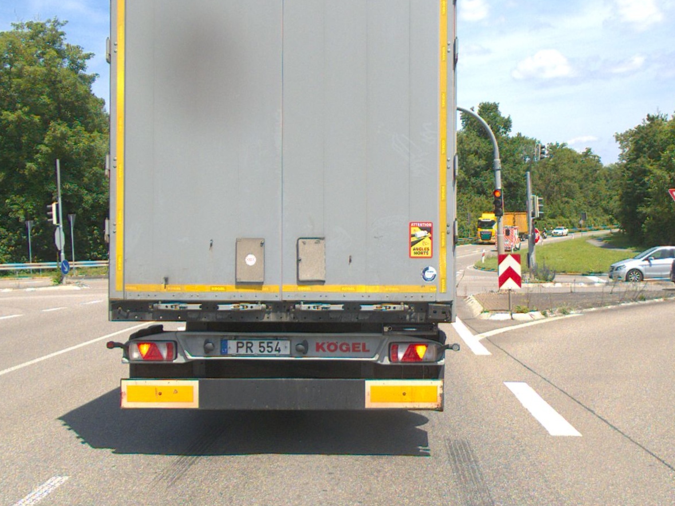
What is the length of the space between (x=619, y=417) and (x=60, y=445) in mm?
4927

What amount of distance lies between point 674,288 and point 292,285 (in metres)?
24.4

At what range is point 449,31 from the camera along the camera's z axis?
663 cm

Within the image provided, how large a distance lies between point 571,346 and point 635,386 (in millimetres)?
4241

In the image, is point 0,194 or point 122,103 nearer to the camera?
point 122,103

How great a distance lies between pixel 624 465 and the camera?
660 cm

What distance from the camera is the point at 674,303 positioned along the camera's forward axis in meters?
24.0

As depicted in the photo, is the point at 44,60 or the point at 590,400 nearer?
the point at 590,400

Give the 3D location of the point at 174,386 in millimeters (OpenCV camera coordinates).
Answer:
(-1197, 935, 6846)

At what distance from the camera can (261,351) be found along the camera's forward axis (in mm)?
6897

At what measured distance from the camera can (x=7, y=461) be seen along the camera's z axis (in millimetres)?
6896

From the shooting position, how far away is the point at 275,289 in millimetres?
6685

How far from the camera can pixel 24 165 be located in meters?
54.8

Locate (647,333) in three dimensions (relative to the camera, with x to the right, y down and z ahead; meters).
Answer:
(5.58, 1.38, 16.51)

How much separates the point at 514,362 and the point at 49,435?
22.5ft

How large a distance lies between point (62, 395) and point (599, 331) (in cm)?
1056

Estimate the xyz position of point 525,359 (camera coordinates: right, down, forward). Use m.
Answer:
(2.66, 1.43, 12.98)

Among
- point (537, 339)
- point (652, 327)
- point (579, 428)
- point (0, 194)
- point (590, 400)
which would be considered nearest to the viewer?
point (579, 428)

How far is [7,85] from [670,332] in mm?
47642

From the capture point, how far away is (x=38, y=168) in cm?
5446

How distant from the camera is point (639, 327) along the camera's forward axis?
17915 millimetres

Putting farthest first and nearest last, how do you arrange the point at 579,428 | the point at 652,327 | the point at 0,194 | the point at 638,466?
the point at 0,194 > the point at 652,327 > the point at 579,428 > the point at 638,466
